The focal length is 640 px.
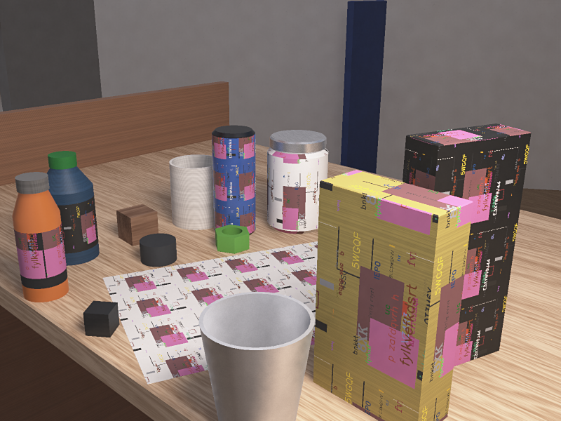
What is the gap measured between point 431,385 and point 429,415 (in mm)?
25

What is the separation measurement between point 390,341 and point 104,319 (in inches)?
10.52

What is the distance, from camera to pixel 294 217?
31.53 inches

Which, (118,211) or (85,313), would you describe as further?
(118,211)

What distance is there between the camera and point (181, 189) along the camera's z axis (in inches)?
31.82

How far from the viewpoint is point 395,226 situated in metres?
0.42

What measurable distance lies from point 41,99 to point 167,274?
6.760 ft

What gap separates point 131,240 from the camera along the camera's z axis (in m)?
0.77

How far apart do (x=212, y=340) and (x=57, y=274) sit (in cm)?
28.5

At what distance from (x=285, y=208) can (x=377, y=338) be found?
0.37 m

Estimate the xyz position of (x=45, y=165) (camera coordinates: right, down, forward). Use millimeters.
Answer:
(-382, -73, 1035)

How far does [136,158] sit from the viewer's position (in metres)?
1.15

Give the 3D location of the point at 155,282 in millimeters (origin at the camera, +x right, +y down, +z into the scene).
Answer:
(-134, 77, 681)

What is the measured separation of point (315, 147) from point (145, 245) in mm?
235

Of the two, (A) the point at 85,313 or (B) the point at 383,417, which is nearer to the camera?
(B) the point at 383,417

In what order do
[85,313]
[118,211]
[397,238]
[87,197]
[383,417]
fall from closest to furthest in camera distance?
1. [397,238]
2. [383,417]
3. [85,313]
4. [87,197]
5. [118,211]

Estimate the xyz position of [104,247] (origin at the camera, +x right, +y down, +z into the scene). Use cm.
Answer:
(-21.2, 4.4, 76.8)

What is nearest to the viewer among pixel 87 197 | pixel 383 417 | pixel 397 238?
pixel 397 238

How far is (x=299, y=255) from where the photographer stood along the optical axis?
0.75 metres

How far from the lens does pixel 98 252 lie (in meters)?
0.75

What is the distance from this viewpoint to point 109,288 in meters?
0.67

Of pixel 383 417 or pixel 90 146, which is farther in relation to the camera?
pixel 90 146

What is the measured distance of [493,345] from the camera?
55.4cm
